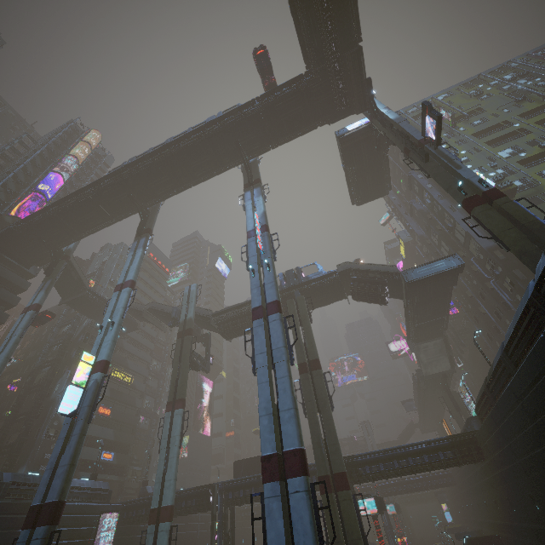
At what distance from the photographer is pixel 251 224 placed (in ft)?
86.3

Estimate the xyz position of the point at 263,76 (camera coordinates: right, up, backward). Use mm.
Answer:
(-1064, 23365, -32438)

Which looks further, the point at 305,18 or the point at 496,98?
the point at 496,98

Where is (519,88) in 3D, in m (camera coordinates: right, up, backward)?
(36.74, 27.38, -40.47)

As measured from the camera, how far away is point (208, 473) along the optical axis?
6481cm

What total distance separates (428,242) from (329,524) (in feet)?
146

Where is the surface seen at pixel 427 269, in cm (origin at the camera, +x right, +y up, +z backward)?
(1690, 32, -2962)

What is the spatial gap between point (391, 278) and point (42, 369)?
54.7 metres

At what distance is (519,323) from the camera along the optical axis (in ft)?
41.9

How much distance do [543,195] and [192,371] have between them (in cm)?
7702

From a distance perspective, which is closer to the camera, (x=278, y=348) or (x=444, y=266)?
(x=278, y=348)

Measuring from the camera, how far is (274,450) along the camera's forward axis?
1336 cm

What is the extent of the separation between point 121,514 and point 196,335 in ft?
73.5

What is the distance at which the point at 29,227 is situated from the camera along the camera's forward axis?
37.5m

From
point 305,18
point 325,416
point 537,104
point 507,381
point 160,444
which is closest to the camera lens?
point 507,381

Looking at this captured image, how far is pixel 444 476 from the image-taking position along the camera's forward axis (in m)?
45.0

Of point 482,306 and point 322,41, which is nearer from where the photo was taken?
point 322,41

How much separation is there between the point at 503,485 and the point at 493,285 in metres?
19.0

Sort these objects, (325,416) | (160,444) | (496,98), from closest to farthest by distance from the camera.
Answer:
(325,416)
(160,444)
(496,98)

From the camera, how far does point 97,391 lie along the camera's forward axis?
824 inches

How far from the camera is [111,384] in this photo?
47938 millimetres

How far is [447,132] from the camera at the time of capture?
1640 inches

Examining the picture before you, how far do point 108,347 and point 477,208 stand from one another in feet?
97.5
